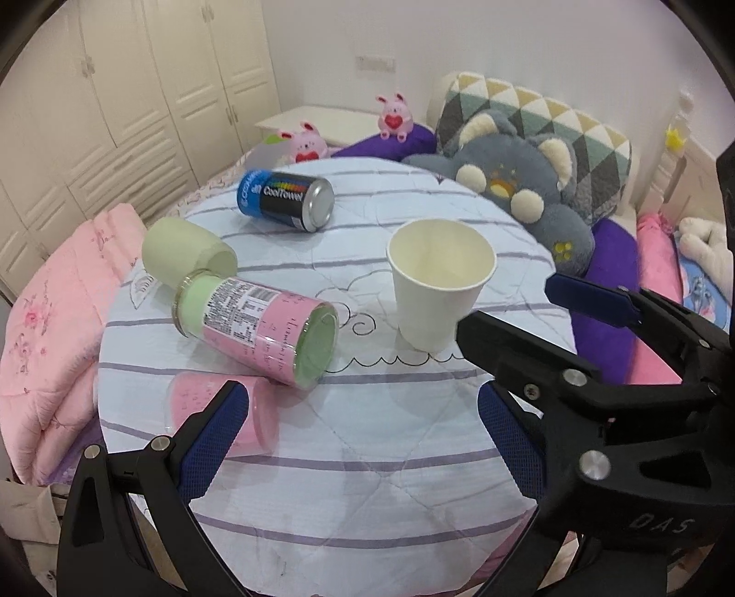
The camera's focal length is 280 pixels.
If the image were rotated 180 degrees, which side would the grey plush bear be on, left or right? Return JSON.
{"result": "left"}
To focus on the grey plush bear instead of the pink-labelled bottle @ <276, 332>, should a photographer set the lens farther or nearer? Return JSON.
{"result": "farther"}
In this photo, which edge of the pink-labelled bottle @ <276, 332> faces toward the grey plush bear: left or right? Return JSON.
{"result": "right"}
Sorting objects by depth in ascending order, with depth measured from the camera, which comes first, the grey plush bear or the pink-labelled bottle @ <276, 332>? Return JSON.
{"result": "the pink-labelled bottle"}
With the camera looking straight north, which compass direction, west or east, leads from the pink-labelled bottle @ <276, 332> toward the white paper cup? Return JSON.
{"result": "east"}
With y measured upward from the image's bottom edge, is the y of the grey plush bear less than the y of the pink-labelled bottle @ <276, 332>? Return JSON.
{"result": "no"}
